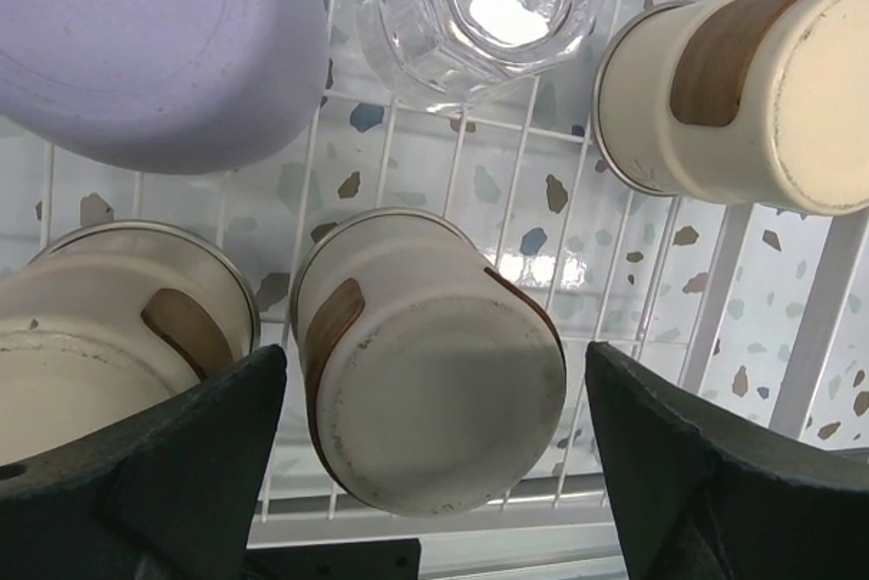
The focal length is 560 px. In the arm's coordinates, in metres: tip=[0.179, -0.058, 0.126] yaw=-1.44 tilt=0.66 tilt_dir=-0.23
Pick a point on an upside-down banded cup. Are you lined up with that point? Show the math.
Upside-down banded cup: pixel (430, 399)
Going straight down, the gripper lands at: (437, 352)
Error right in the image ~ -0.006 m
Error up in the image ~ -0.004 m
Image right, in the arm's axes = (cos(yaw), sin(yaw)) = (cos(-1.44), sin(-1.44)) = (0.130, -0.991)
Image up, in the arm's axes = (-sin(yaw), cos(yaw)) = (0.991, 0.130)
Move = error right * image right + error up * image up = -0.006 * (0.130, -0.991) + (-0.004) * (0.991, 0.130) = (-0.005, 0.005) m
Goal = tip + move = (0.179, -0.058) + (-0.005, 0.005) = (0.174, -0.053) m
Distance to move = sqrt((-0.005)**2 + 0.005**2) = 0.007 m
Lined up (within 0.02 m)? 0.007 < 0.02, so yes
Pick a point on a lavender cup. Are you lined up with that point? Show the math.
Lavender cup: pixel (144, 26)
Going straight down, the gripper lands at: (437, 352)
Error right in the image ~ -0.053 m
Error up in the image ~ 0.072 m
Image right, in the arm's axes = (cos(yaw), sin(yaw)) = (cos(-1.44), sin(-1.44)) = (0.130, -0.991)
Image up, in the arm's axes = (-sin(yaw), cos(yaw)) = (0.991, 0.130)
Move = error right * image right + error up * image up = -0.053 * (0.130, -0.991) + 0.072 * (0.991, 0.130) = (0.064, 0.062) m
Goal = tip + move = (0.179, -0.058) + (0.064, 0.062) = (0.243, 0.004) m
Distance to move = sqrt(0.064**2 + 0.062**2) = 0.089 m
Lined up (within 0.02 m)? 0.089 >= 0.02, so no
